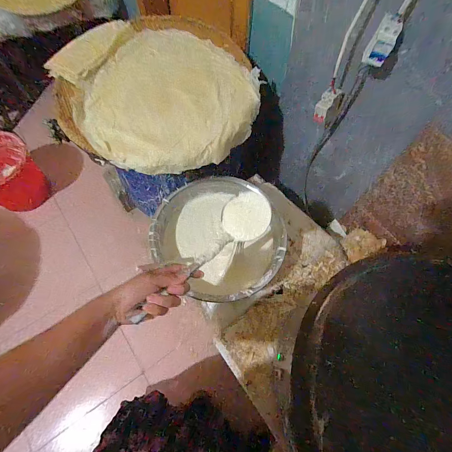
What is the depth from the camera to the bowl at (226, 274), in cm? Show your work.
Edge pixels: (148, 239), (287, 239)
Real size across the view ≈ 44.3 cm
Size in the image = 287 - 148 = 139 px
Focal length ≈ 260 px
Depth = focal length · real size / size in the image = 260 · 44.3 / 139 = 82.9 cm
